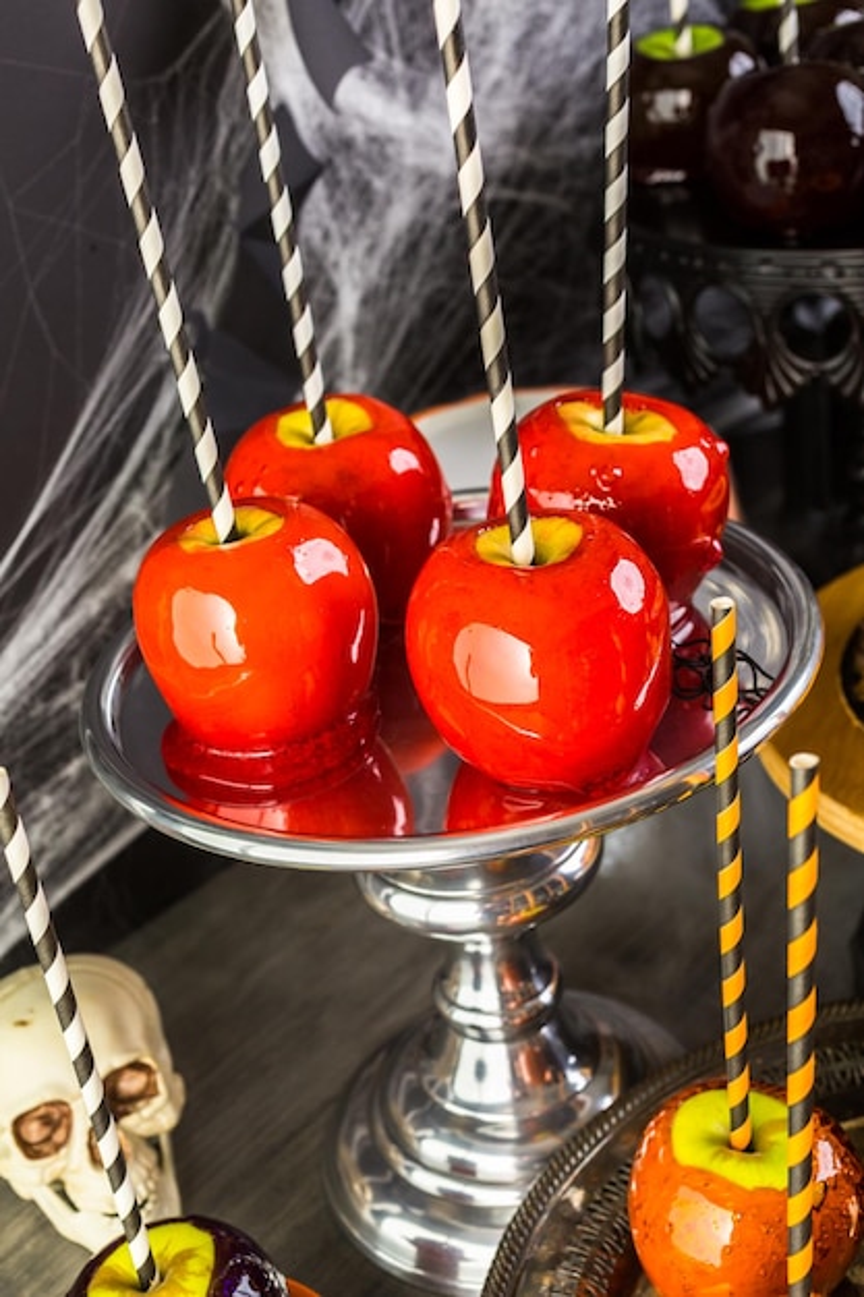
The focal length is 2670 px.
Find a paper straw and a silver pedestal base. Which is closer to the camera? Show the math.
Paper straw: at (732, 869), depth ≈ 68.5 cm
Silver pedestal base: at (477, 1072), depth ≈ 90.1 cm
Depths: 68.5 < 90.1
Closer to the camera: paper straw
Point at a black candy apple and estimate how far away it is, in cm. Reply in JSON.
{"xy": [678, 98], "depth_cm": 106.7}
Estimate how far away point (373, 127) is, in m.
1.045
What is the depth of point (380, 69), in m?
1.041
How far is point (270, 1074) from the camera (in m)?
0.969
